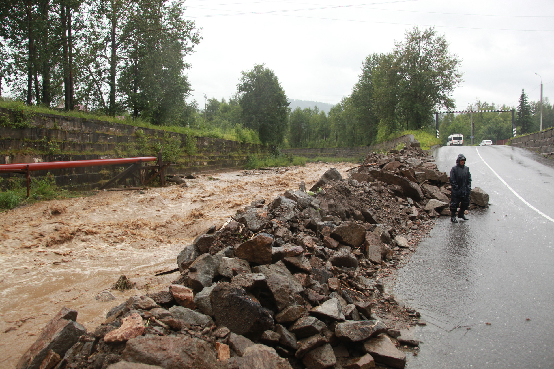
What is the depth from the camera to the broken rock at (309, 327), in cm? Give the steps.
Edge pixels: (290, 331), (321, 321)
Real size across the view ≈ 29.7 cm
Size in the image = √((321 − 290)² + (331 − 321)²) = 33 px
Focal length ≈ 300 px
Depth = focal length × real size / size in the image = 300 × 29.7 / 33 = 270.0 cm
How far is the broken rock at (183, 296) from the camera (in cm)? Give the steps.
Edge pixels: (169, 290), (192, 290)
Real size across the view ≈ 21.7 cm
Size in the image = 192 − 169 = 23 px
Depth = focal length × real size / size in the image = 300 × 21.7 / 23 = 283.0 cm
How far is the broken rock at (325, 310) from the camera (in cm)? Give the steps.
Edge pixels: (309, 311), (342, 311)
Real size across the view ≈ 32.9 cm
Size in the image = 342 − 309 = 33 px
Depth = focal length × real size / size in the image = 300 × 32.9 / 33 = 299.1 cm
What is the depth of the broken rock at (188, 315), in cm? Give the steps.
Edge pixels: (169, 308), (213, 324)
Real size across the view ≈ 40.3 cm
Size in the image = √((213 − 169)² + (324 − 308)²) = 47 px
Depth = focal length × real size / size in the image = 300 × 40.3 / 47 = 257.2 cm
